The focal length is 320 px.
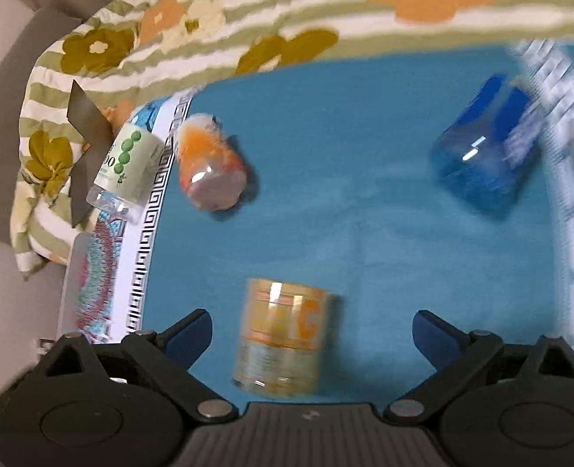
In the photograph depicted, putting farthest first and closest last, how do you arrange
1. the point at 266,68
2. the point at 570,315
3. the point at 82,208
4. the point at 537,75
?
the point at 82,208 → the point at 266,68 → the point at 537,75 → the point at 570,315

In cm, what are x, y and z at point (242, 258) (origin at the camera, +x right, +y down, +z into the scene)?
(-4.0, 2.2, 29.3)

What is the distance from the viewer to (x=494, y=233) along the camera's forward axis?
207 millimetres

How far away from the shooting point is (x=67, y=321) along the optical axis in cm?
35.0

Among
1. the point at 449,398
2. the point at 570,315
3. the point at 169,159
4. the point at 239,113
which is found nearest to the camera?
the point at 449,398

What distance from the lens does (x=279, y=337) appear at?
19.9 centimetres

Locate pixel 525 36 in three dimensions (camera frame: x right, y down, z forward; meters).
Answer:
(0.417, -0.358, 0.387)

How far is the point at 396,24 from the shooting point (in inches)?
20.43

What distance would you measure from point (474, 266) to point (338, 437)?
204mm

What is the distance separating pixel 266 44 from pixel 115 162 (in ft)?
1.613

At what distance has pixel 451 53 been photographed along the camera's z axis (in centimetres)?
26.3

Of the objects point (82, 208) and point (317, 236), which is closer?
point (317, 236)

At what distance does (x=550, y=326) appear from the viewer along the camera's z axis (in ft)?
0.558

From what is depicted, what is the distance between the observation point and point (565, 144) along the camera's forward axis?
0.193 m

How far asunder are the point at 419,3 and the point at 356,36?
164mm

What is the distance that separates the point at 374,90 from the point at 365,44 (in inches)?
13.43

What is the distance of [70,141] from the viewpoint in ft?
2.847

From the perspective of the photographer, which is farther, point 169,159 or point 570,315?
point 169,159

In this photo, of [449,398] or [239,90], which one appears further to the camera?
[239,90]

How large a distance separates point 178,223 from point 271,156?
12.2 cm

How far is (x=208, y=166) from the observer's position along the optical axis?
26.6cm

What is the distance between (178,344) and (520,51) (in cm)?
37.9

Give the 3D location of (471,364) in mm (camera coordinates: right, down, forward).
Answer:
(45, 33, 67)
